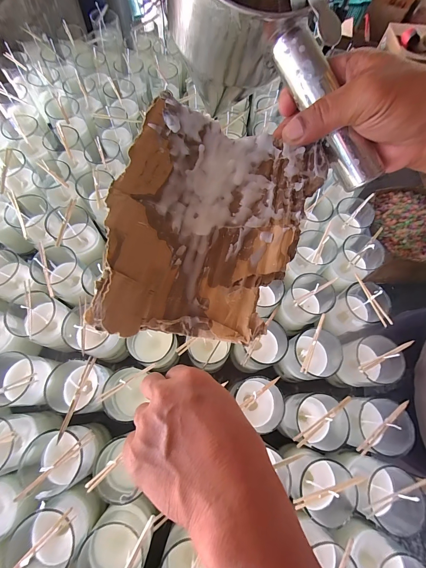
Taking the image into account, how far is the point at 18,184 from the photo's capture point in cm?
49.9

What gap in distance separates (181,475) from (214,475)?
0.021 meters

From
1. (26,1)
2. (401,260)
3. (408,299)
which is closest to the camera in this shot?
(26,1)

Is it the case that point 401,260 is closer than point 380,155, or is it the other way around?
point 380,155

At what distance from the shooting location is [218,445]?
16.7 centimetres

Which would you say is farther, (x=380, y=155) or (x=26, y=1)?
(x=26, y=1)

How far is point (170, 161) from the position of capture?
182 mm

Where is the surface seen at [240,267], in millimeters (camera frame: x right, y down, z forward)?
(17, -10, 171)

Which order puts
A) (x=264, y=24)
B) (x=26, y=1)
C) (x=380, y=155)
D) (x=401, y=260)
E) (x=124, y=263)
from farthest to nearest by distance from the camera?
(x=401, y=260) > (x=26, y=1) > (x=380, y=155) > (x=264, y=24) > (x=124, y=263)

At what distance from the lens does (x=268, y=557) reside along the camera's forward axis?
0.134 meters

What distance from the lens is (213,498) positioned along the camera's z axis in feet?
0.495

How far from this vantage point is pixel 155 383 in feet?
0.705

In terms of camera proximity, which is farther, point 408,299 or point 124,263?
point 408,299

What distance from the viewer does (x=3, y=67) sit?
22.79 inches

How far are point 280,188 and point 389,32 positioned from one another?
102.20 inches

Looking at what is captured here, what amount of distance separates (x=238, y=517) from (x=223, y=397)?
6.7 cm

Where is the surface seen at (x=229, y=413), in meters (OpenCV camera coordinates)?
(0.011, 0.090, 0.186)

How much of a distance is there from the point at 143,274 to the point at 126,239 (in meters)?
0.022

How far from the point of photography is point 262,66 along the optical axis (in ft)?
0.738

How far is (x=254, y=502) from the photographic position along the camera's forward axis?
14.7 centimetres

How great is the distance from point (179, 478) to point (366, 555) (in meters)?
0.344

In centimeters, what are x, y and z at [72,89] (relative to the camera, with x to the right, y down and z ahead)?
(-31.2, -43.0, 59.3)

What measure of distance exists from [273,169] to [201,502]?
0.226 m
